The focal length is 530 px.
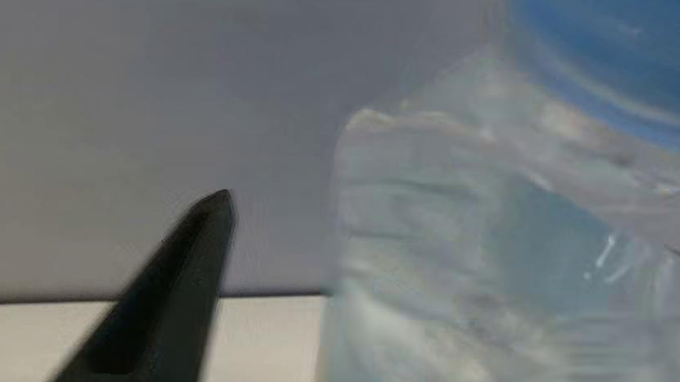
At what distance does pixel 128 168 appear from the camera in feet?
0.528

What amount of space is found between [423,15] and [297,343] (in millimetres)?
128

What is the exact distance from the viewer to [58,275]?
19.4 centimetres

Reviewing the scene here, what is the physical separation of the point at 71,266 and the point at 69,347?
0.029m

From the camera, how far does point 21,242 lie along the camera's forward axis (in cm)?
18.0

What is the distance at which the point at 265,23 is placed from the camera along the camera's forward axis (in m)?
0.131

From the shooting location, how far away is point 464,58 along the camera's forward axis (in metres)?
0.142

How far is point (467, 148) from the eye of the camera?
15.2cm

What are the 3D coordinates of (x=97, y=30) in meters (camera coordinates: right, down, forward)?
(-0.056, -0.037, 0.129)

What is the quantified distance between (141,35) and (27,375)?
0.418ft

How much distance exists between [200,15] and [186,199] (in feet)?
0.208

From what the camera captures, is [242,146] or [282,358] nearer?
[242,146]

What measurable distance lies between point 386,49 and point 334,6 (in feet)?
0.058

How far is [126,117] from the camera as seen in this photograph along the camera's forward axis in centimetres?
14.8

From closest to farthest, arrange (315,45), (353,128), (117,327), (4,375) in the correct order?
1. (117,327)
2. (315,45)
3. (353,128)
4. (4,375)

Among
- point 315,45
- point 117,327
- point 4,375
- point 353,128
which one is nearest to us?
point 117,327

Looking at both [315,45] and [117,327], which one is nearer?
[117,327]

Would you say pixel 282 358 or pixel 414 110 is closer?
pixel 414 110

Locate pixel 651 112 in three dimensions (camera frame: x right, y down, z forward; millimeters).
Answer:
(98, -25, 160)

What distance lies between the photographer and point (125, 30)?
130 millimetres

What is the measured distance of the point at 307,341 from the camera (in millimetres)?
202

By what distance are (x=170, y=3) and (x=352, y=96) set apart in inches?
1.97

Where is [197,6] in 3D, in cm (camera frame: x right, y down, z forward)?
(-3.2, -4.2, 12.6)
